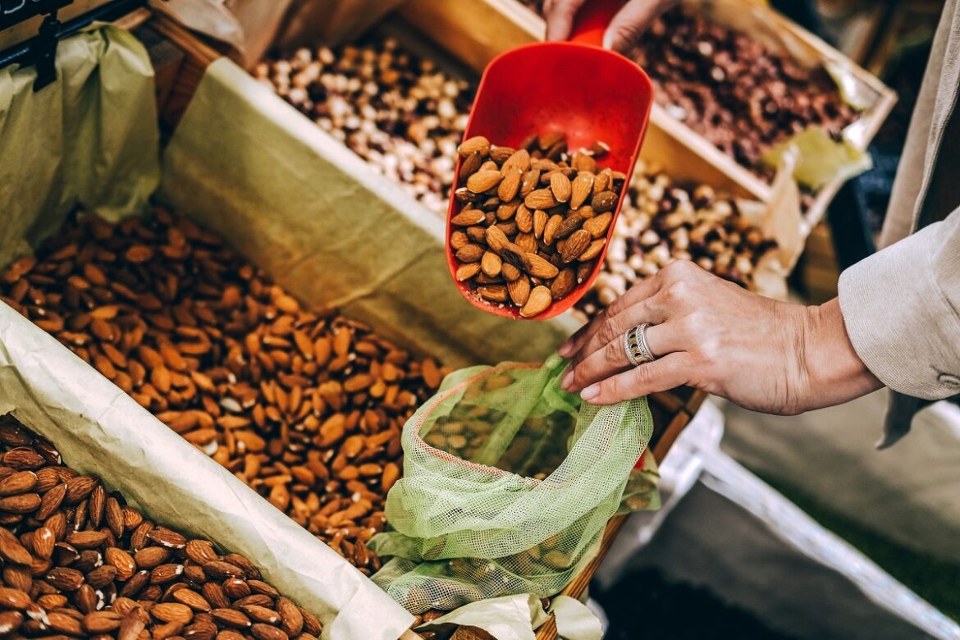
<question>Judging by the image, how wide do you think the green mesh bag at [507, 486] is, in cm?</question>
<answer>15.7 cm.</answer>
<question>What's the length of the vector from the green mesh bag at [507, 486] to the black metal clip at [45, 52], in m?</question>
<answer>0.464 m.</answer>
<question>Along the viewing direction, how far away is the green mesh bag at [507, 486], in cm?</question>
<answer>71.4 cm.</answer>
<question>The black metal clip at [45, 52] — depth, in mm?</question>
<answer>790 mm.</answer>
